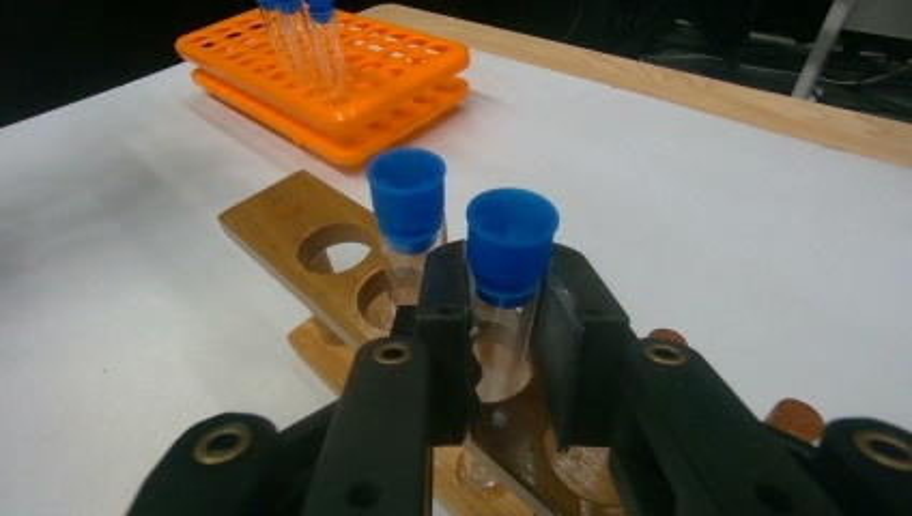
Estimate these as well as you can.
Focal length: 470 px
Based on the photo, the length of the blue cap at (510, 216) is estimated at 2.0 cm.
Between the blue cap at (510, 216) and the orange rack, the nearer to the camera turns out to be the blue cap.
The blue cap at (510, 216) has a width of 1.3 cm.
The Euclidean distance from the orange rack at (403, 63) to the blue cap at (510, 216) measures 28.1 cm.
